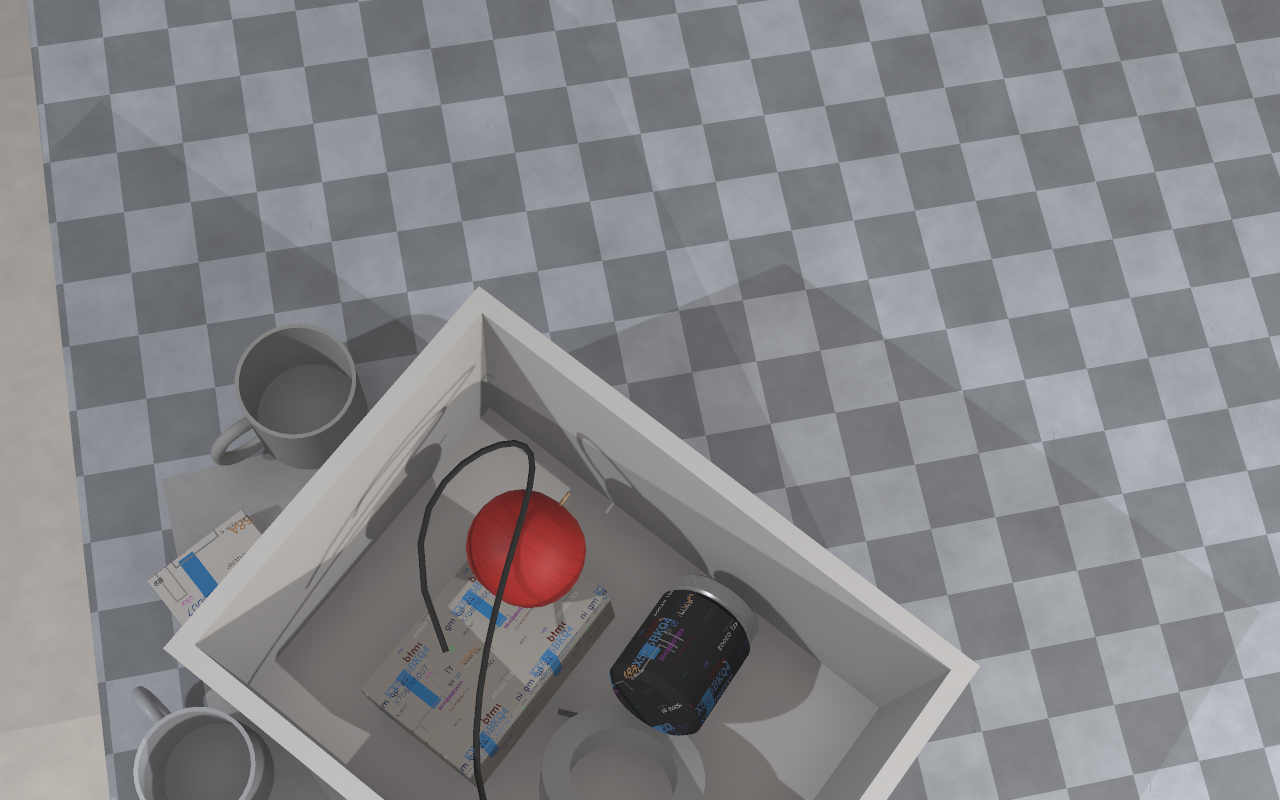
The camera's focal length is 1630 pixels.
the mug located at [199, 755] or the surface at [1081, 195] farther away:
surface at [1081, 195]
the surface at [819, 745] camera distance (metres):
1.2
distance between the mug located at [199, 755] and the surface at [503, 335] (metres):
0.4
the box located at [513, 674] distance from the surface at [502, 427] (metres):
0.2
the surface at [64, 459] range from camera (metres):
2.2
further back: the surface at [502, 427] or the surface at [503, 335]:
surface at [502, 427]
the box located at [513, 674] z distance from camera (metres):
1.1
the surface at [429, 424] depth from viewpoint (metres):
1.1
